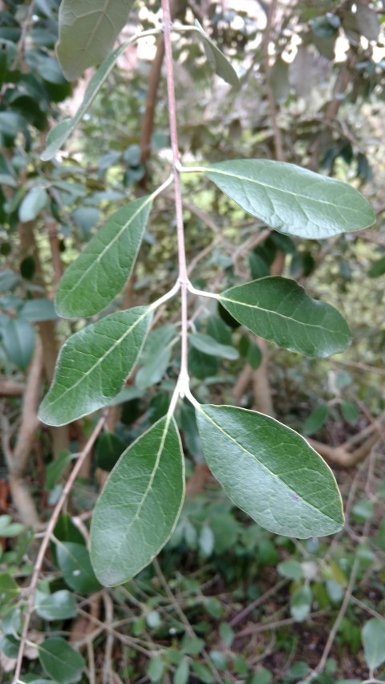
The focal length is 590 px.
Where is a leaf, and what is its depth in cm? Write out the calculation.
Location: (139, 504)
Endpoints: (107, 584), (172, 418)
Size in pixels = √((172 − 107)² + (584 − 418)²) = 178 px
Real size ≈ 5.8 cm
Distance = focal length × real size ÷ size in pixels = 590 × 5.8 ÷ 178 = 19.2 cm
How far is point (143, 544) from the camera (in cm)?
18.4
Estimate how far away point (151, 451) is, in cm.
20.0
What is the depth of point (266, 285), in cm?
22.1
